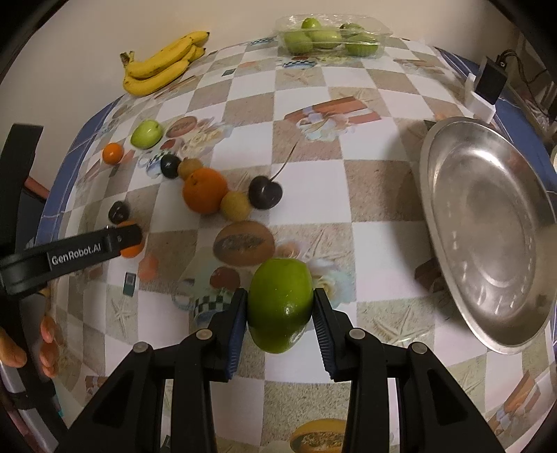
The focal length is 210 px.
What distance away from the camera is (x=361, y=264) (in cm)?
15.2

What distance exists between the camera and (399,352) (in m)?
0.069

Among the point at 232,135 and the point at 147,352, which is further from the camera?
the point at 232,135

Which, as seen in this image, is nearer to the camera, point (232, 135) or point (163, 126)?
point (232, 135)

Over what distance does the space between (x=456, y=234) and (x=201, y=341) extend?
204 millimetres

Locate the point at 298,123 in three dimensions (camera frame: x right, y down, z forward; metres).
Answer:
(0.022, -0.124, 0.204)

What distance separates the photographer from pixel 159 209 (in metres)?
0.208

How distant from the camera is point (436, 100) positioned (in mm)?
185

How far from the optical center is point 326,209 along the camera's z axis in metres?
0.170

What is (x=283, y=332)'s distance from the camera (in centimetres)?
10.1

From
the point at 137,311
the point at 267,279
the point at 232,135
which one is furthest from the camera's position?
the point at 232,135

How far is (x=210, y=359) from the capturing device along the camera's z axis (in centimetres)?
6.7

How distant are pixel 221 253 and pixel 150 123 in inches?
8.49

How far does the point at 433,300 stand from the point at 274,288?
0.424ft

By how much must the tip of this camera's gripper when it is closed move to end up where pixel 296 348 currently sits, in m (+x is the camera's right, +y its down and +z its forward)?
(0.013, 0.044, 0.013)

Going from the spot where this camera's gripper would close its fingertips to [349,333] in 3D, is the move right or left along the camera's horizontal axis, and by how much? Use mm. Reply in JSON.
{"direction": "right", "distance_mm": 28}

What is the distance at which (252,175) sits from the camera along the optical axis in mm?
195

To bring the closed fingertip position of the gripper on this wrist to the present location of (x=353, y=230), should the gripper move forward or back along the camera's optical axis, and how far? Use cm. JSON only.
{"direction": "forward", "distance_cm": 3.2}

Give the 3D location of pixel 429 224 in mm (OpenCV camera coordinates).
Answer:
(103, -10, 118)

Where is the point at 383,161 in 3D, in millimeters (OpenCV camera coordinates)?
(99, -73, 173)

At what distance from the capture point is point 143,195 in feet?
0.728

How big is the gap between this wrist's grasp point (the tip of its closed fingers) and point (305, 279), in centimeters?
2.8

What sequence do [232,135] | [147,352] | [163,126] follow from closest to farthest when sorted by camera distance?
[147,352]
[232,135]
[163,126]

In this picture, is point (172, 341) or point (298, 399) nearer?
point (298, 399)

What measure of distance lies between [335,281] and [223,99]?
0.272 m

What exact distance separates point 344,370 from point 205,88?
38.1cm

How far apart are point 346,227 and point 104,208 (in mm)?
323
